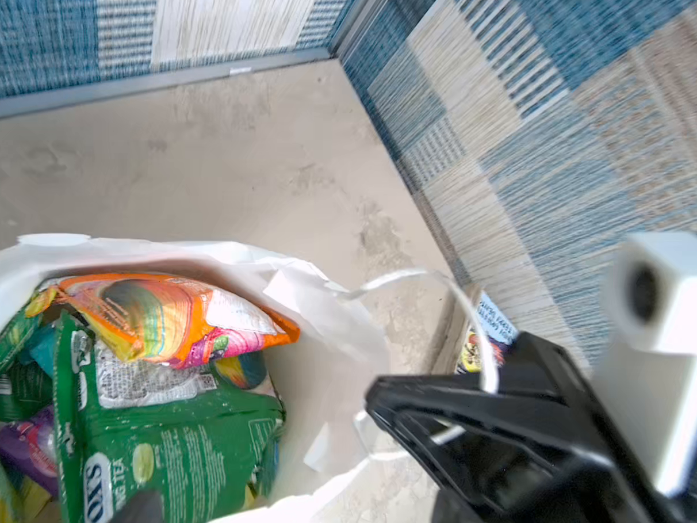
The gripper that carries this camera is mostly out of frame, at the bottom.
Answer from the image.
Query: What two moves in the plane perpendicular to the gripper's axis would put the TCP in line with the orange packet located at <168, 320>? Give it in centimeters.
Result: 7 centimeters to the left, 2 centimeters down
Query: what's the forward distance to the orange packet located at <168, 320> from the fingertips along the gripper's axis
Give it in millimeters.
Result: approximately 123 millimeters
